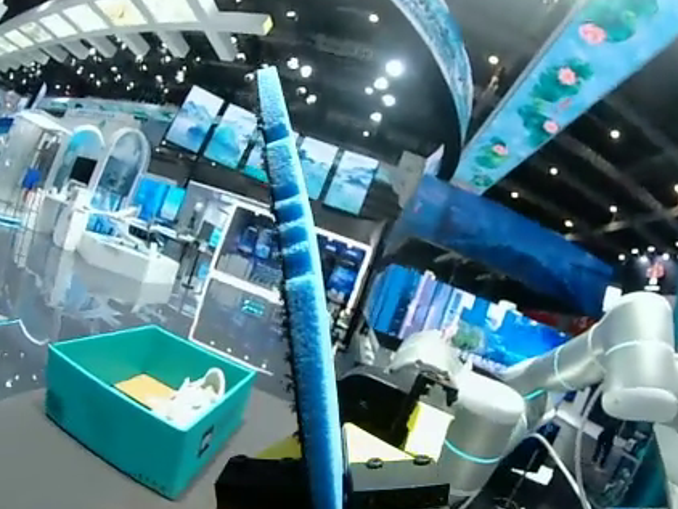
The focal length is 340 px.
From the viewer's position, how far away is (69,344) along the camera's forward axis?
450 millimetres

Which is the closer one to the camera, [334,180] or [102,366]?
[102,366]

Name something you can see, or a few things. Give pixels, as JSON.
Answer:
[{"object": "insole", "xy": [304, 354]}]

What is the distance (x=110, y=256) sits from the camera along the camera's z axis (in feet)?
14.60

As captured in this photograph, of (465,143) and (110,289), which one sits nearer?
(110,289)

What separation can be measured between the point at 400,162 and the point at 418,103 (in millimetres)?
1434

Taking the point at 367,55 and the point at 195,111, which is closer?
the point at 367,55

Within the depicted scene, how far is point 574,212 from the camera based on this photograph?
16.961 feet

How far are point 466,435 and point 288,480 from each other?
387mm

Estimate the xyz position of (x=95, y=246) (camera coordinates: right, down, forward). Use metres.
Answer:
(-3.777, -0.269, 4.319)

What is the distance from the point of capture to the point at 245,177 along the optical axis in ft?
21.38

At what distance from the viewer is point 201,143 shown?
6.32 metres

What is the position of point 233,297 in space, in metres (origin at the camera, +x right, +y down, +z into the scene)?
(-1.921, 0.754, 5.966)

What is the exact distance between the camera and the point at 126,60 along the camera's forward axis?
5.76m

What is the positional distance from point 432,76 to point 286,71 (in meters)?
2.67

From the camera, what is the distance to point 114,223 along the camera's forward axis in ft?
16.15

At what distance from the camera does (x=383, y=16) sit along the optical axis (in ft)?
12.36

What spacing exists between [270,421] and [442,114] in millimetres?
5497
